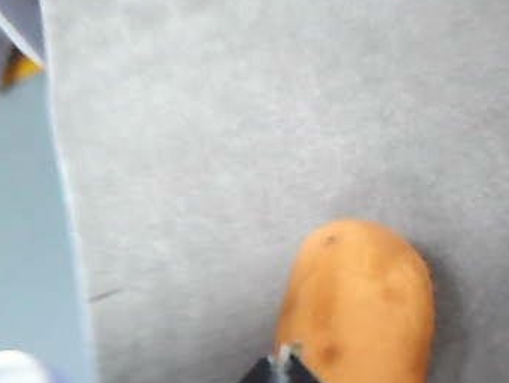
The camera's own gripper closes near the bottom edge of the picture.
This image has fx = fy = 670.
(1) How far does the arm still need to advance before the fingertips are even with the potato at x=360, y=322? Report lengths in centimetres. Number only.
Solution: 9.5
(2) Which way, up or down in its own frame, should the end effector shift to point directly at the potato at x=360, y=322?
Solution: down
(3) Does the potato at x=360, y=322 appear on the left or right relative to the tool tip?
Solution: right
